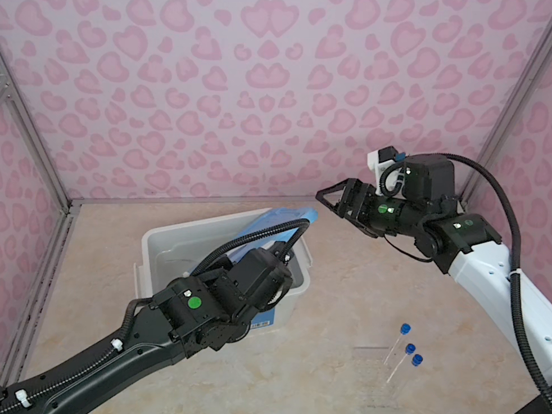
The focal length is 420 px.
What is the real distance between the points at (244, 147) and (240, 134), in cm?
4.2
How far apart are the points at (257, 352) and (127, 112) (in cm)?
66.0
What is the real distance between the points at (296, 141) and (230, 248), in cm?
68.4
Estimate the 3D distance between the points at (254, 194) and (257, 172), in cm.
8.7
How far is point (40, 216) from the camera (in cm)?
115.5
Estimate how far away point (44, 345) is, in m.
0.95
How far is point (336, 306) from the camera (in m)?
1.01
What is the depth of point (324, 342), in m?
0.95
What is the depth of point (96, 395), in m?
0.44
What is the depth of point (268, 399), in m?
0.87
